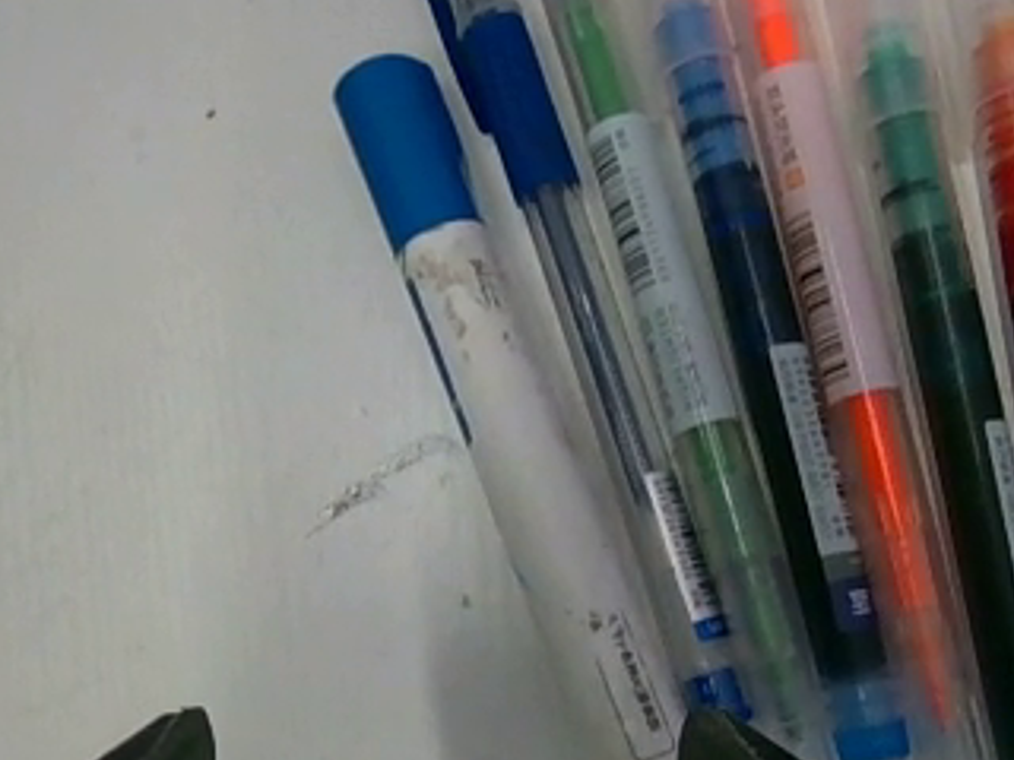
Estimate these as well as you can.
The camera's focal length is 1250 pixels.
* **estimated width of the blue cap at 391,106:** 16 mm
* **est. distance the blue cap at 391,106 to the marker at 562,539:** 73 mm
